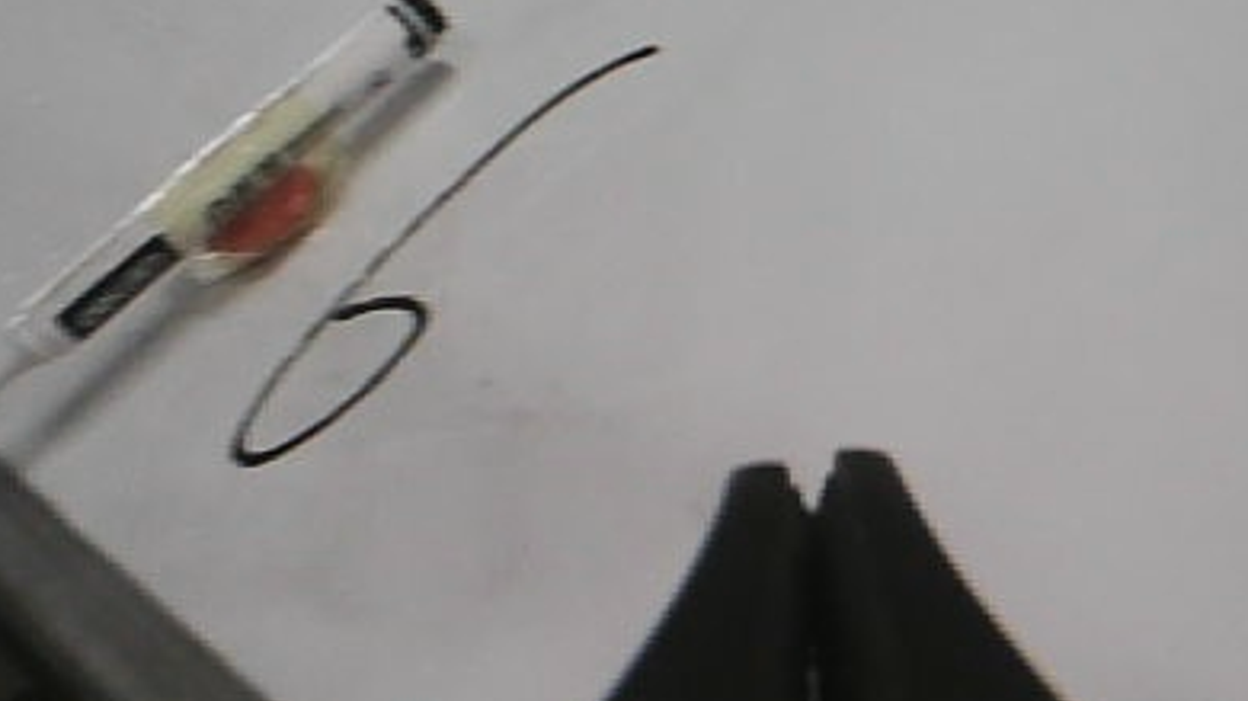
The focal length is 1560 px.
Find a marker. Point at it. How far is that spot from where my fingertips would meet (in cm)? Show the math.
Where the fingertips would meet: pixel (821, 577), depth ≈ 11.7 cm
Marker: pixel (241, 200), depth ≈ 36.9 cm
Forward = object depth - fingertip depth = 36.9 - 11.7 = 25.2 cm
Right of the fingertips ≈ -13.5 cm
Down from the fingertips ≈ -2.1 cm
Straight-line distance = √(forward² + right² + down²) = √(25.2² + (-13.5)² + (-2.1)²) = 28.7 cm
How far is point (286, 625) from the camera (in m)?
0.31
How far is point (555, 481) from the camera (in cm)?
30.8
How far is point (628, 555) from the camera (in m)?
0.29
